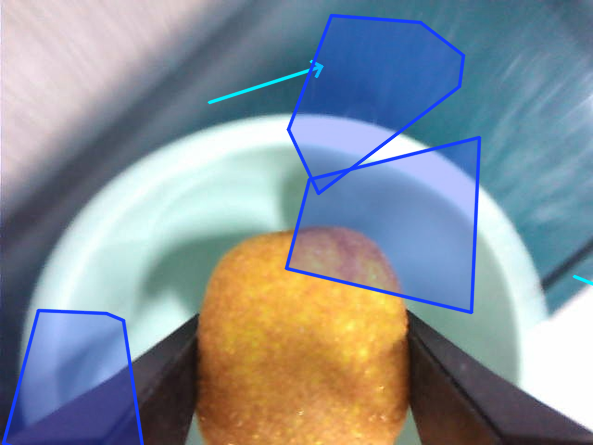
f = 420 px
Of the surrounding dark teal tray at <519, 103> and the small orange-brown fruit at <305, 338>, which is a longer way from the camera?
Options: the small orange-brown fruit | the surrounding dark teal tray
the surrounding dark teal tray
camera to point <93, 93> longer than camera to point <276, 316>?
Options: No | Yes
Yes
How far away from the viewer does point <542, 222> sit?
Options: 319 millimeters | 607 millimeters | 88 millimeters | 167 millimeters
167 millimeters
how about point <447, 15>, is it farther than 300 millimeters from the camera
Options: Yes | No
No
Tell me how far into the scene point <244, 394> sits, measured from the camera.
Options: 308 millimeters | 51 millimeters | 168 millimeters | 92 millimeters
92 millimeters
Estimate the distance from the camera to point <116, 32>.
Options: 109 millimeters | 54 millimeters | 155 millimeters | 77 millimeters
155 millimeters
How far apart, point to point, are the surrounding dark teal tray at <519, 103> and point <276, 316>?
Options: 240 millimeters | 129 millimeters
129 millimeters
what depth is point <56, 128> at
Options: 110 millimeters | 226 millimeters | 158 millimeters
158 millimeters
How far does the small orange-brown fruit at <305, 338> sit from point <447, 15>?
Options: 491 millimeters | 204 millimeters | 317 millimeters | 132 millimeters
132 millimeters
